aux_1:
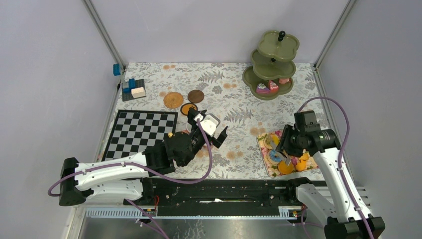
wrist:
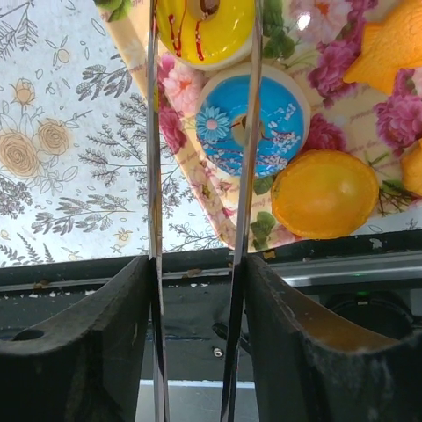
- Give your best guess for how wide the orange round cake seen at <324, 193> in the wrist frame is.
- Just about 63 mm.
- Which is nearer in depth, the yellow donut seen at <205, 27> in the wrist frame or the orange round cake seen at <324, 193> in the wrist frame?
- Going with the yellow donut.
